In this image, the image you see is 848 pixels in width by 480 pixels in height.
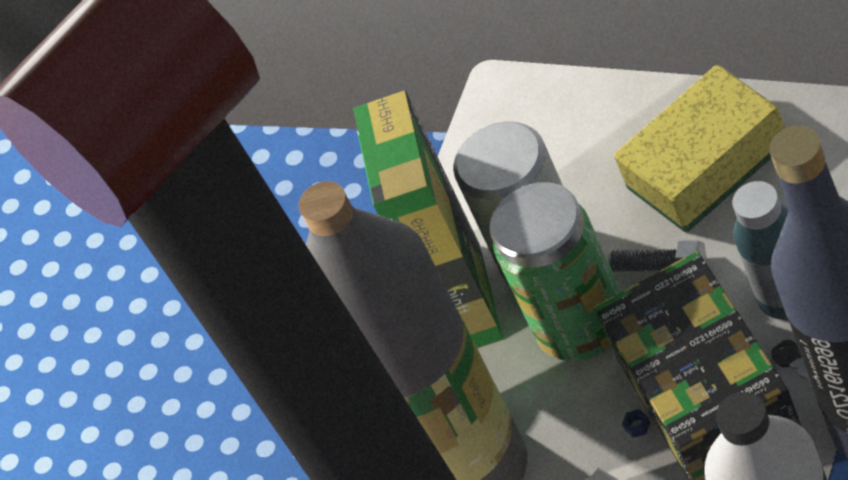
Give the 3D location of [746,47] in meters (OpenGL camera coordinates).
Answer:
(0.265, 0.158, -2.514)

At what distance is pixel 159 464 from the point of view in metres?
2.180

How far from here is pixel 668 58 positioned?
2555 mm

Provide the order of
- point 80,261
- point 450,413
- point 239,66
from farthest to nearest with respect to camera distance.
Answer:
point 80,261, point 450,413, point 239,66

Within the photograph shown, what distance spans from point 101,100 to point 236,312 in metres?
0.165

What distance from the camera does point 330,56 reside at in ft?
8.802

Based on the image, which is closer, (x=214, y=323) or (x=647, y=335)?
(x=214, y=323)

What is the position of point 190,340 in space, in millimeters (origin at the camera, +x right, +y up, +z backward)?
(-171, -74, -2239)

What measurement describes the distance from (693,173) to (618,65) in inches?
17.91

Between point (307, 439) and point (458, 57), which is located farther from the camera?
point (458, 57)

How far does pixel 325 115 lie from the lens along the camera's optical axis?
9.062ft

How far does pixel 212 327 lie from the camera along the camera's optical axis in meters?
1.553

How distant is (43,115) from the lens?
1412 mm

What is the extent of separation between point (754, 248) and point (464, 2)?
1.966 ft

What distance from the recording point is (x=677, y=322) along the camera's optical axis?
6.663 feet

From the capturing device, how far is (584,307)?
207.3 cm

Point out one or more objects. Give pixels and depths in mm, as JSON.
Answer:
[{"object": "bottle", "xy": [815, 271], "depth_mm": 1847}]

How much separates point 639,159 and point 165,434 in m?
0.392
